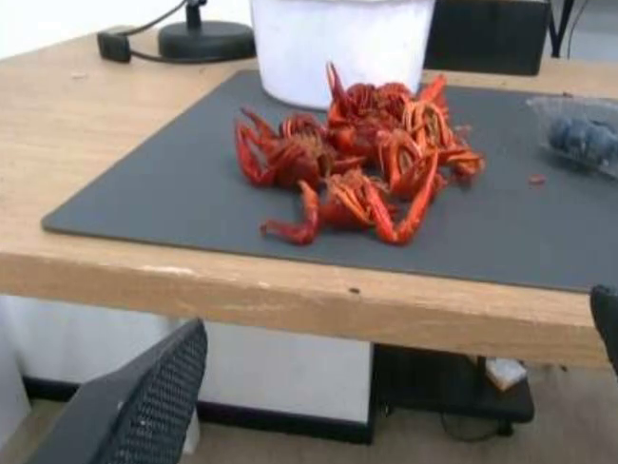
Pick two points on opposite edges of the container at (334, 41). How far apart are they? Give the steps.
Actual size ≈ 18.7 cm
Endpoints: (257, 49), (428, 33)
Apparent size = √((428 − 257)² + (49 − 33)²) = 172 px
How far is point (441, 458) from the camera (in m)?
1.185
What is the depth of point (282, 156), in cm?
33.0
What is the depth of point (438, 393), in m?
1.234
